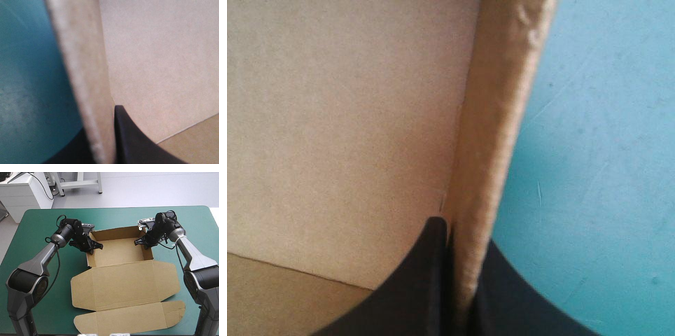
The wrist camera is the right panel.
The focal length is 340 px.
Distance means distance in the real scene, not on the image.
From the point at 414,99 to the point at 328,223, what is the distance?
85 millimetres

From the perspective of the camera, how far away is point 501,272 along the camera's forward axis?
84mm

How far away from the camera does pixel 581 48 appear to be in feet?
0.533

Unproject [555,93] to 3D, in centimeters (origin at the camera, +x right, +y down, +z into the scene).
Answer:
(5.1, -2.8, 16.8)

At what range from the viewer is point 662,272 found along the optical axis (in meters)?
0.178

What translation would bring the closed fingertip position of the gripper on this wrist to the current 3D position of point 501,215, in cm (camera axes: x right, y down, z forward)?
(2.6, 0.2, 6.1)

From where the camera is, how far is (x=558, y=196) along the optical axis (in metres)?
0.178

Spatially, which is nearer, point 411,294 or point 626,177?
point 411,294

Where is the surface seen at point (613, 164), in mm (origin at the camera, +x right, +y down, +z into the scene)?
(80, 6, 171)

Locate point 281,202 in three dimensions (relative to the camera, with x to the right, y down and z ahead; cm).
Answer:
(-9.3, 2.8, 19.3)

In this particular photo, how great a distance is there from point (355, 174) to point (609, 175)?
0.426ft

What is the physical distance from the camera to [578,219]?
7.03 inches

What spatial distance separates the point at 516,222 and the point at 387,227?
69 mm

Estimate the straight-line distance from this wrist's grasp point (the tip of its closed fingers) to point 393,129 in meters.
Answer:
0.076

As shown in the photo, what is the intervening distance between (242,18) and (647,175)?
0.215 meters

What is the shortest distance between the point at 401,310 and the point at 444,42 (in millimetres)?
128

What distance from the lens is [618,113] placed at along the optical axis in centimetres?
16.6

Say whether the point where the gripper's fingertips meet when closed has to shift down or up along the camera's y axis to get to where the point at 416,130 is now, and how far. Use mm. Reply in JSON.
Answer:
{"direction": "up", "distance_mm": 43}

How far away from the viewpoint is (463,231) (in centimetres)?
9.7

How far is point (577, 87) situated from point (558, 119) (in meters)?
0.017

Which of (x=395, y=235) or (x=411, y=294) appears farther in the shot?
(x=395, y=235)

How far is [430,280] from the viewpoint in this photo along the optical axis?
7.9cm

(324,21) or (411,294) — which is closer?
(411,294)

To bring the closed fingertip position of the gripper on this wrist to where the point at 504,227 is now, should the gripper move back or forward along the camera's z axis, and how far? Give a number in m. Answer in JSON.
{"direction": "forward", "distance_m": 0.062}

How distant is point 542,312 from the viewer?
0.222 ft
